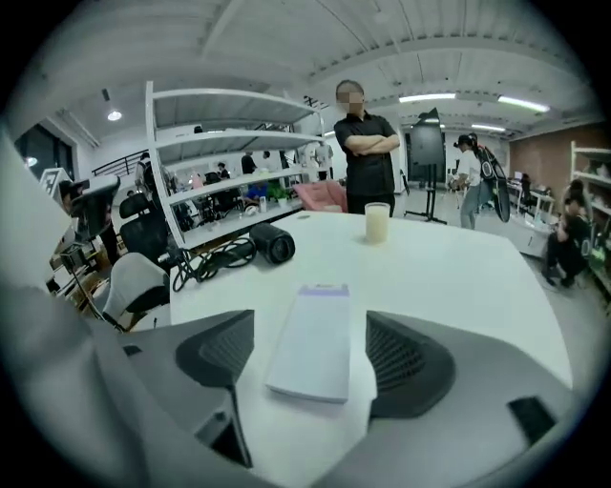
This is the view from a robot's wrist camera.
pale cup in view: yes
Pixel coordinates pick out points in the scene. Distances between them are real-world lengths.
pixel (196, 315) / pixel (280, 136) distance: 1.64 m
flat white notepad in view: yes
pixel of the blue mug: can't see any blue mug
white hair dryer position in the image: not found
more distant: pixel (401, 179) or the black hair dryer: pixel (401, 179)
